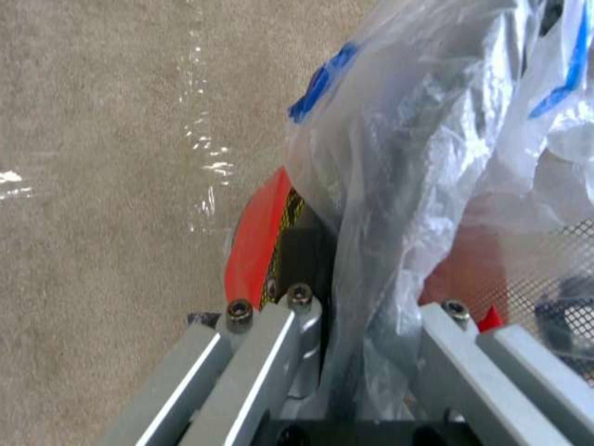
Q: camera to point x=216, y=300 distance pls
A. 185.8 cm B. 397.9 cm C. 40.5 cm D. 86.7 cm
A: C. 40.5 cm
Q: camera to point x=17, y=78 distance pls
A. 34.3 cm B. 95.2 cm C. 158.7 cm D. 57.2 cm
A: A. 34.3 cm
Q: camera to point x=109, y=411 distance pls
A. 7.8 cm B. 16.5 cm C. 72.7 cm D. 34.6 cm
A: D. 34.6 cm
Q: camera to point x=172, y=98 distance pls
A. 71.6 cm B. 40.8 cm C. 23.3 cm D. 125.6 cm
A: B. 40.8 cm
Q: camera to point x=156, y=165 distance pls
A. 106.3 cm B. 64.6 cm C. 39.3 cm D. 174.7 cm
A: C. 39.3 cm
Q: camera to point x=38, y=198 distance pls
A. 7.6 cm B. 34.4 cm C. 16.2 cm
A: B. 34.4 cm
